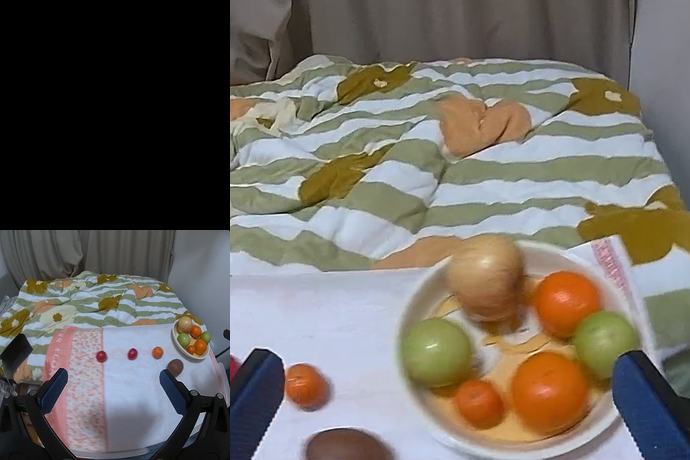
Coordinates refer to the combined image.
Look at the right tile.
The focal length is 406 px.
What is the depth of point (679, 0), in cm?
76.7
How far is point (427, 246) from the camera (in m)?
0.636
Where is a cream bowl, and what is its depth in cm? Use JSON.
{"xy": [437, 427], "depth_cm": 26.2}
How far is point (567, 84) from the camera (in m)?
0.998
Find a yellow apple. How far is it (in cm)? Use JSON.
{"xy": [487, 279], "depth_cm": 30.7}
